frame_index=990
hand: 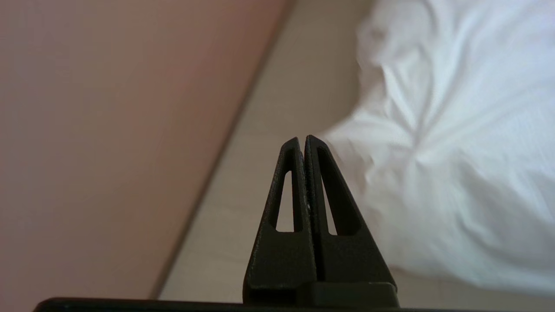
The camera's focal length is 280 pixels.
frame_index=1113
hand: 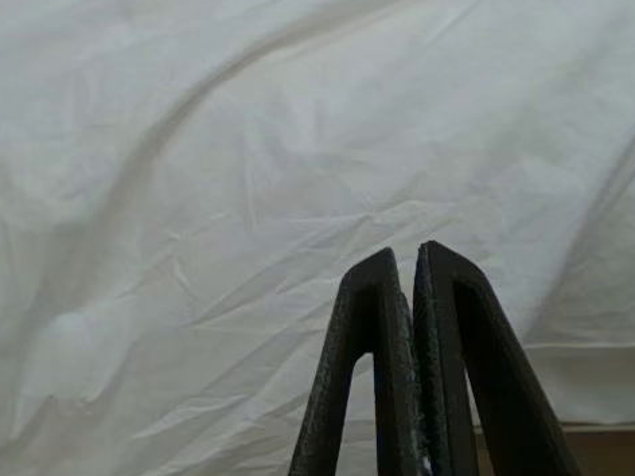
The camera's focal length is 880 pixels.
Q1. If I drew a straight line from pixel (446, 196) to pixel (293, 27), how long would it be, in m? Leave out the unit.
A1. 0.13

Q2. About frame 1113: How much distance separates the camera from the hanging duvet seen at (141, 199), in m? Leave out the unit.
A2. 0.50

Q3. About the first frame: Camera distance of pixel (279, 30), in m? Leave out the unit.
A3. 1.95

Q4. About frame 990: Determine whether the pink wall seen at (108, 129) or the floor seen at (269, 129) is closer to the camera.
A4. pink wall

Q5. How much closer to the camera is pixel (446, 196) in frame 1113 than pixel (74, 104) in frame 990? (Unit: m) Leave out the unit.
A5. 0.14

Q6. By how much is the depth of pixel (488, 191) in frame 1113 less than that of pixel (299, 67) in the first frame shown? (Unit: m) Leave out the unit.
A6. 1.18

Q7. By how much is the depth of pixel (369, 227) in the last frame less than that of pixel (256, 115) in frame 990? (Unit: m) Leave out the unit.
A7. 0.96

